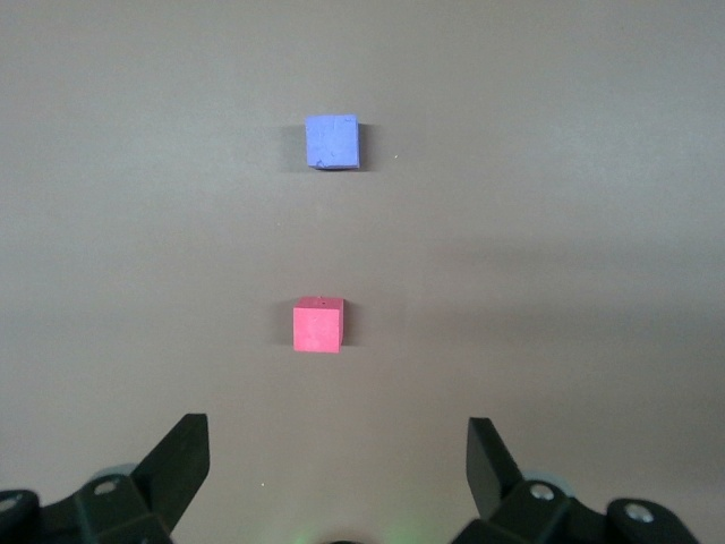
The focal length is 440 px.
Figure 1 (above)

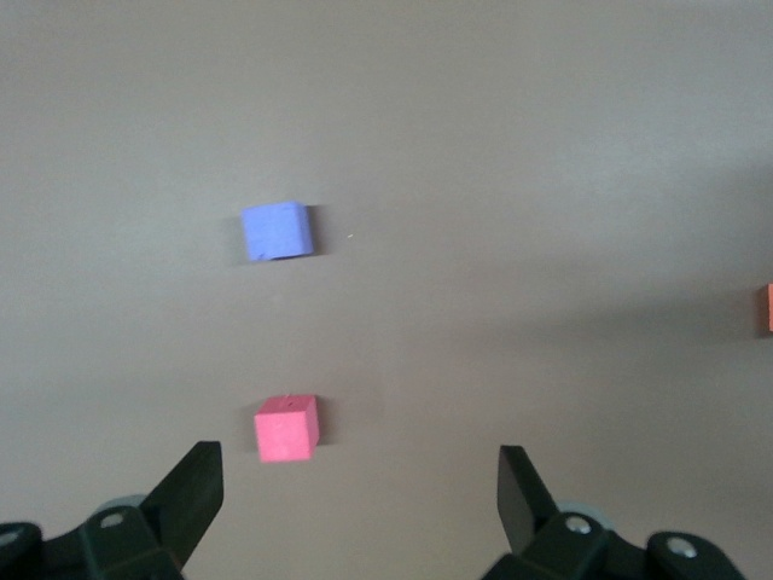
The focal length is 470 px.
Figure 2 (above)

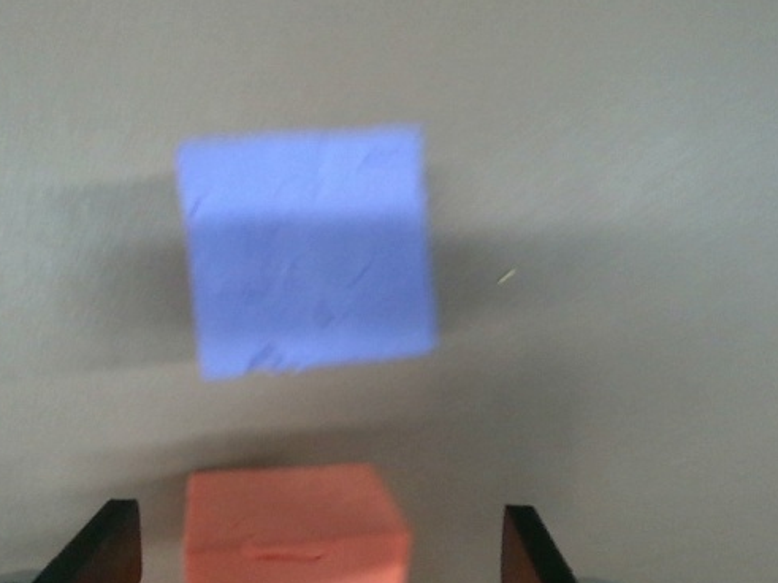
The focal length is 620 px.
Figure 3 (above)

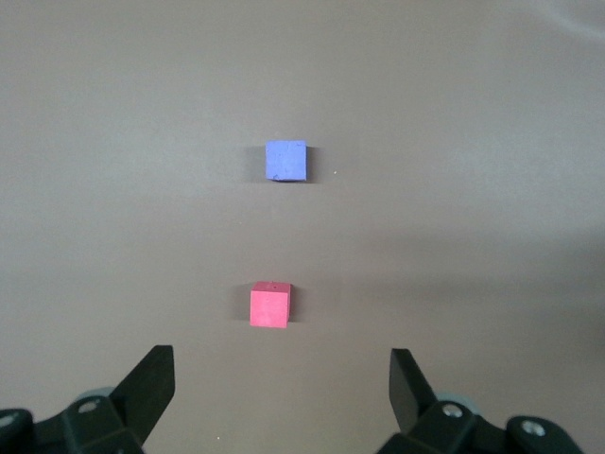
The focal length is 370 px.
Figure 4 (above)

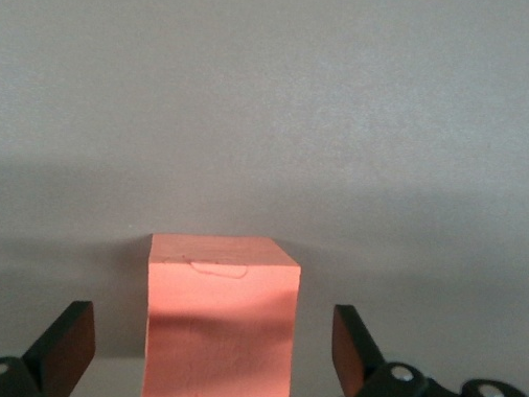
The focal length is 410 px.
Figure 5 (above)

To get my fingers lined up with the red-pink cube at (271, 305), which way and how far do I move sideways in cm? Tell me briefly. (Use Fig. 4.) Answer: Probably 4.5 centimetres left.
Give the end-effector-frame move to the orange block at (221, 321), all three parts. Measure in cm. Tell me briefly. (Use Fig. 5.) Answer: That's 0.3 centimetres right, 0.6 centimetres up and 0.7 centimetres back.
